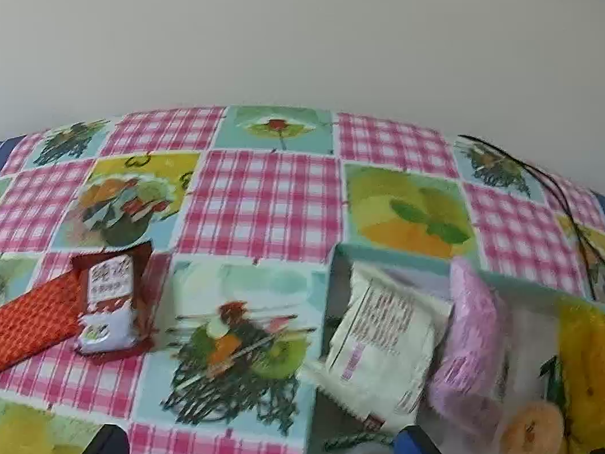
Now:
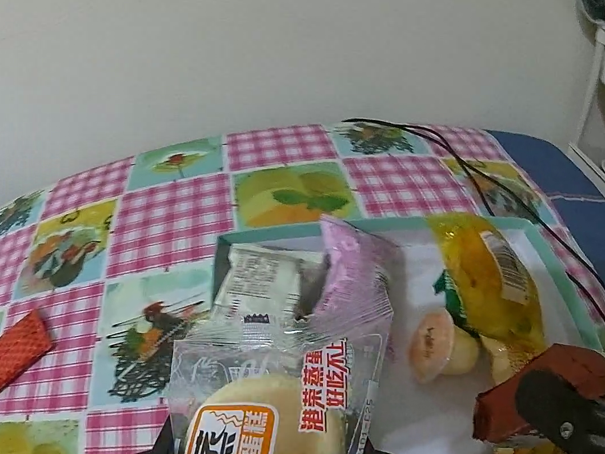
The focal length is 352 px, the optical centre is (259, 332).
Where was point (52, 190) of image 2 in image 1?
[120, 124]
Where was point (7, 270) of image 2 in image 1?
[50, 208]
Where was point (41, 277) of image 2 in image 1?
[91, 227]
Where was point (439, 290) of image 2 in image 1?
[543, 373]
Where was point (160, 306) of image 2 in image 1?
[241, 308]
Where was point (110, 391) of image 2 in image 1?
[163, 404]
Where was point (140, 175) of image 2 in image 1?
[232, 132]
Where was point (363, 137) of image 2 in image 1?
[483, 163]
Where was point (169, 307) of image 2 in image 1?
[253, 312]
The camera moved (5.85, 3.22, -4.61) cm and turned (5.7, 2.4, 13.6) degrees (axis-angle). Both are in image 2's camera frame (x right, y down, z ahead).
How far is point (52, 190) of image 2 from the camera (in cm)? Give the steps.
In image 1: (120, 124)
Lens distortion: too large to triangulate
Depth by eye ~ 39.0 cm
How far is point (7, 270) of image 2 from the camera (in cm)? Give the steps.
In image 1: (50, 208)
Lens distortion: too large to triangulate
Depth by eye ~ 32.7 cm
